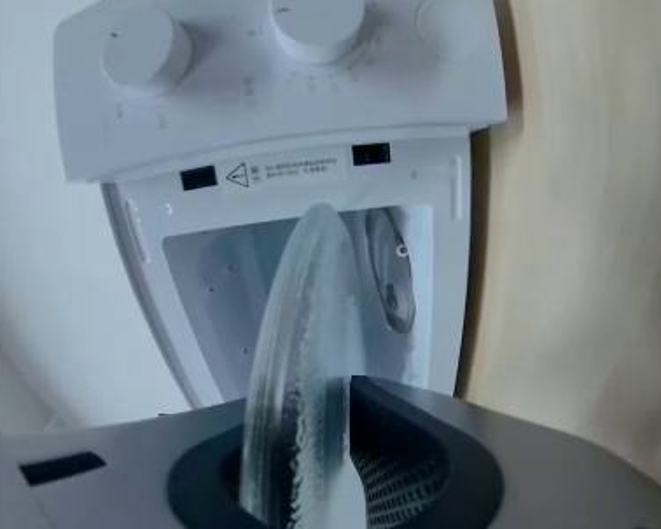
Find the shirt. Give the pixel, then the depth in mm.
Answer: I can't spot any shirt.
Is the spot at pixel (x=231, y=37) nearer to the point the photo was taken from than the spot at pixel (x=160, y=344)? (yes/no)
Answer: Yes
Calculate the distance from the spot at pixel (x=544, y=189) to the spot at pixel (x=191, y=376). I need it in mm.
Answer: Straight line: 279mm.
